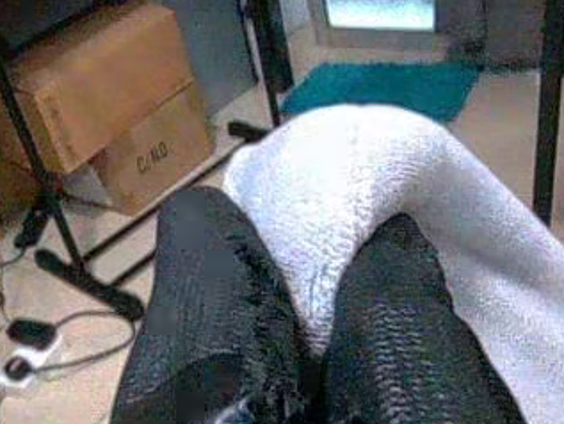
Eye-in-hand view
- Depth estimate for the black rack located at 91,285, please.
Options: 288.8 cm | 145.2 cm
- 145.2 cm
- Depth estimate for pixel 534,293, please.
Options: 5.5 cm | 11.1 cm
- 11.1 cm
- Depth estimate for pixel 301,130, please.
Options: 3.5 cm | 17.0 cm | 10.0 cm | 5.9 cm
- 10.0 cm
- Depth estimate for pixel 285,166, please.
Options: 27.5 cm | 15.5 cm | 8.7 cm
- 8.7 cm
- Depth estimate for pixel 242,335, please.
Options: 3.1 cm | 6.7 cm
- 6.7 cm
